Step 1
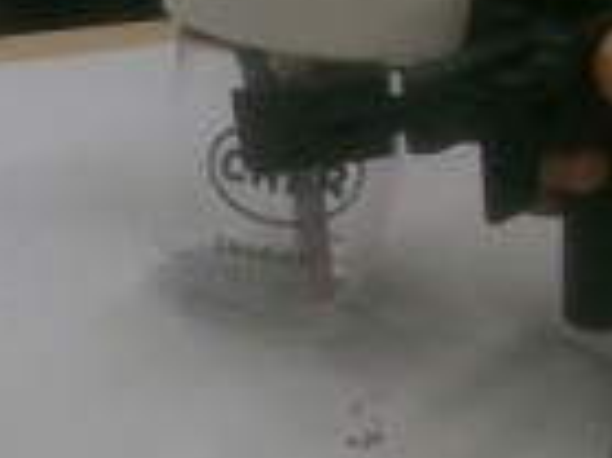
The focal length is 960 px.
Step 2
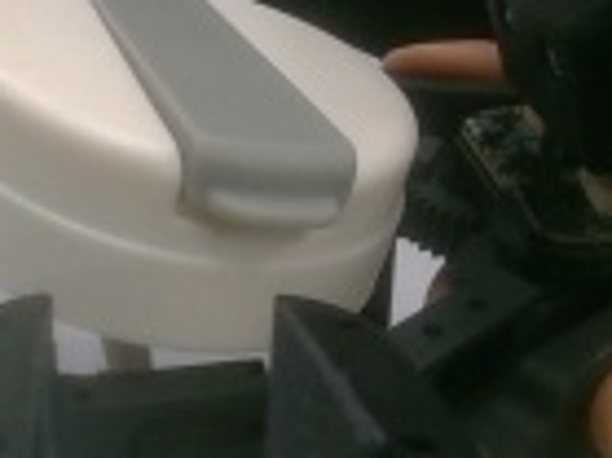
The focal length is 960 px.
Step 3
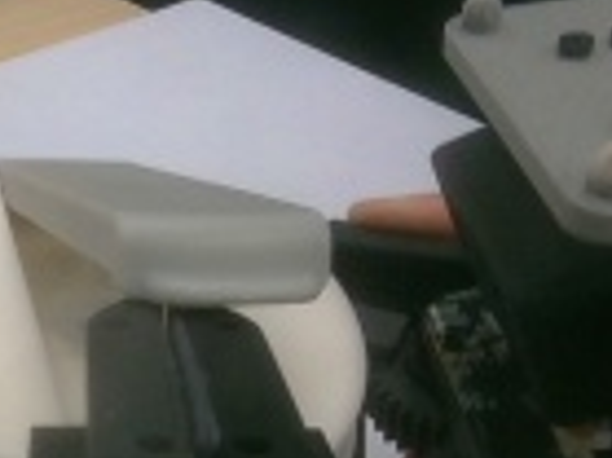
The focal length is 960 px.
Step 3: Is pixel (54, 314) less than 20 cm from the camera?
Yep

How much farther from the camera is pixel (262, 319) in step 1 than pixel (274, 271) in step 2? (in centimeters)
16.8 cm

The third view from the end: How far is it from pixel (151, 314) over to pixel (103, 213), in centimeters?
Approximately 7.4 cm

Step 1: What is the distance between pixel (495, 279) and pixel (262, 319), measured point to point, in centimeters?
Approximately 10.7 cm

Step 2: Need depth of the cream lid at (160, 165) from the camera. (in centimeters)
Approximately 12.9 cm

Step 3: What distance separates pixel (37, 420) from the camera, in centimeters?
Approximately 9.5 cm

